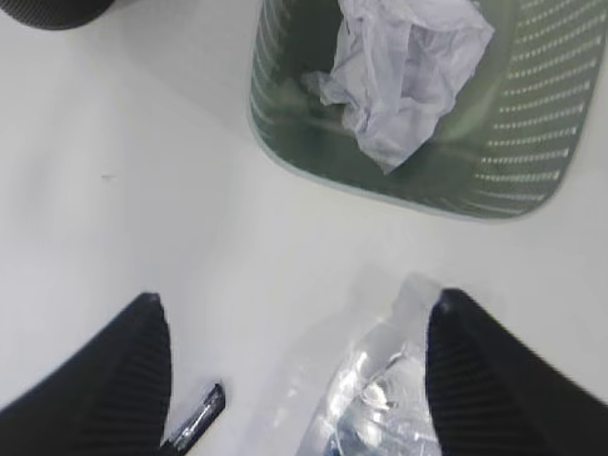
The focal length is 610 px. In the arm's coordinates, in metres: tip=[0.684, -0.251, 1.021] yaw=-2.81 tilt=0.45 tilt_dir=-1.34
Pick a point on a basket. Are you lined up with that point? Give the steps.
Basket: pixel (564, 93)
Where the gripper would land: (269, 234)
Error right in the image ≈ 0.142 m
Error up in the image ≈ 0.071 m
Image right, in the arm's axes = (cos(yaw), sin(yaw)) = (cos(-2.81), sin(-2.81)) = (-0.946, -0.326)
Image up, in the arm's axes = (-sin(yaw), cos(yaw)) = (0.326, -0.946)
Move = error right * image right + error up * image up = 0.142 * (-0.946, -0.326) + 0.071 * (0.326, -0.946) = (-0.111, -0.113) m
Target = tip + move = (0.684, -0.251) + (-0.111, -0.113) = (0.573, -0.364) m
Length of the move = sqrt((-0.111)^2 + (-0.113)^2) = 0.158 m
Lined up (within 0.02 m)? 0.158 >= 0.02, so no
